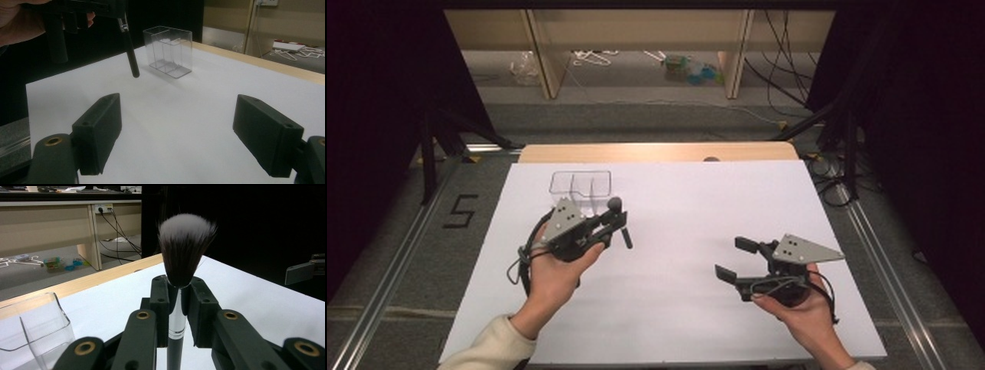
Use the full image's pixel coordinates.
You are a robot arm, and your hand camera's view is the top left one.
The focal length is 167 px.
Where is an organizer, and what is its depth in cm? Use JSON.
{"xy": [167, 51], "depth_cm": 39.4}
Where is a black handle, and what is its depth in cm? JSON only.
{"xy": [129, 52], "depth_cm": 25.8}
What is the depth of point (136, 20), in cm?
106.0
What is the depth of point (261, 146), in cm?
7.5
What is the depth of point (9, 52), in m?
0.838
